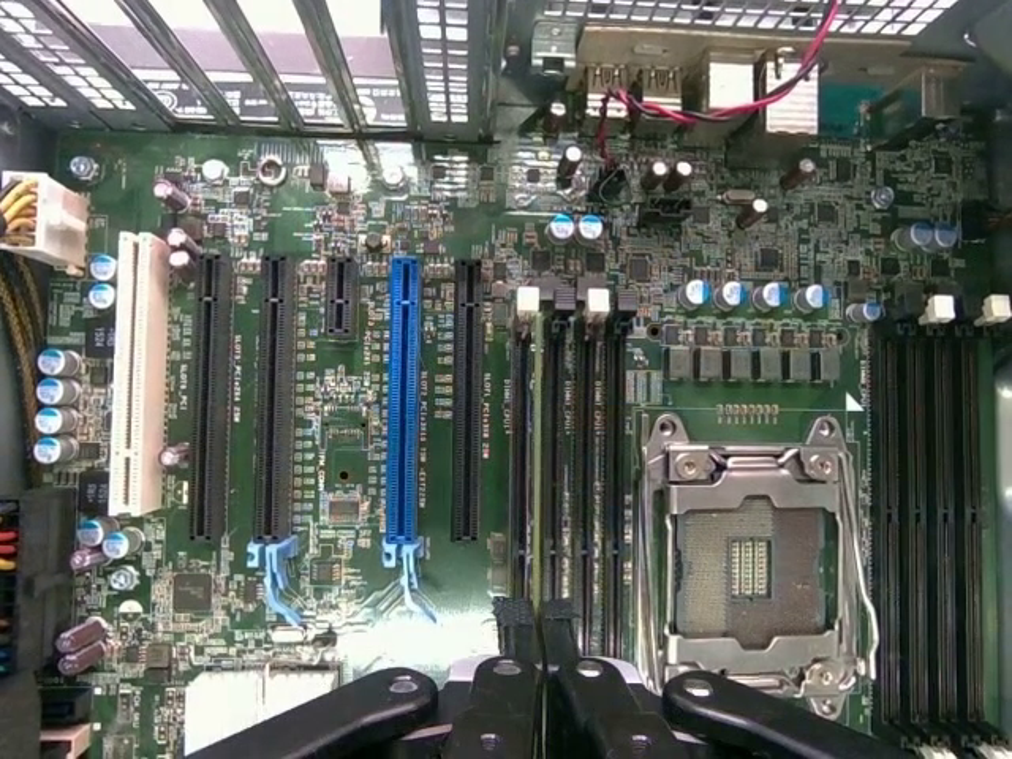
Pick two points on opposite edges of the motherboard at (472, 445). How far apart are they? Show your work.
Real size ≈ 31.4 cm
Opposite edges: (43, 445), (985, 445)
Size in pixels = 985 - 43 = 942 px
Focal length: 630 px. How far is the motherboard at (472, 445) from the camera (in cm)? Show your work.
Distance = focal length * real size / size in pixels = 630 * 31.4 / 942 = 21.0 cm
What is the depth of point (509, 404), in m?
0.209
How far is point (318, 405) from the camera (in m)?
0.205
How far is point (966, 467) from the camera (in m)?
0.216
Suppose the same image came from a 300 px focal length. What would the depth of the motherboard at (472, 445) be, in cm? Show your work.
Distance = focal length * real size / size in pixels = 300 * 31.4 / 942 = 10.0 cm
